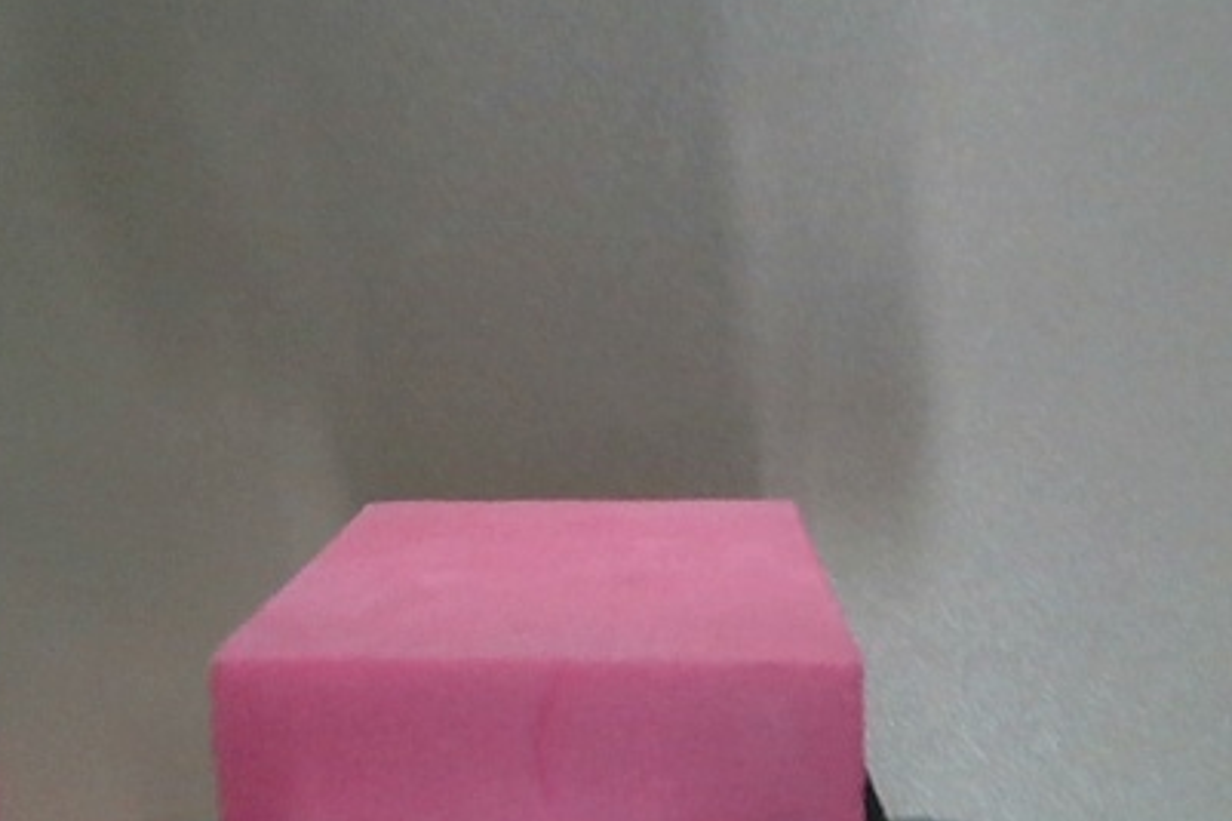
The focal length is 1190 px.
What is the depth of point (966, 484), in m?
0.20
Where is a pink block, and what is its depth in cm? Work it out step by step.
Position in the image: (539, 745)
Opposite edges: (219, 773), (861, 773)
Span in pixels = 861 - 219 = 642 px
Actual span ≈ 5.7 cm
Distance = focal length * actual span / span in pixels = 1190 * 5.7 / 642 = 10.6 cm
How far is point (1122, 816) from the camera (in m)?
0.20
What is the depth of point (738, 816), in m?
0.10
